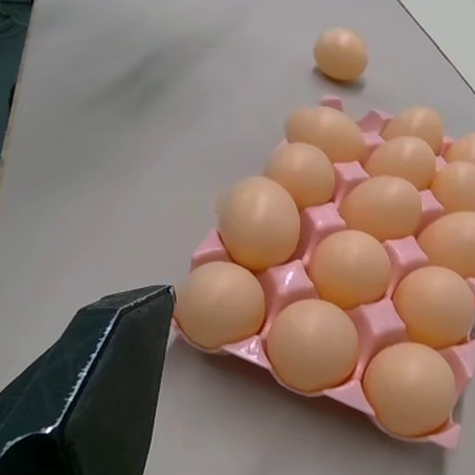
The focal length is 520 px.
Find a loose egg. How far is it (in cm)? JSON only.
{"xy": [341, 53], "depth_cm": 42.1}
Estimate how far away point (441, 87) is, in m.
0.478
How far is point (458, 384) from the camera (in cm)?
23.0
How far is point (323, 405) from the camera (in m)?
0.237
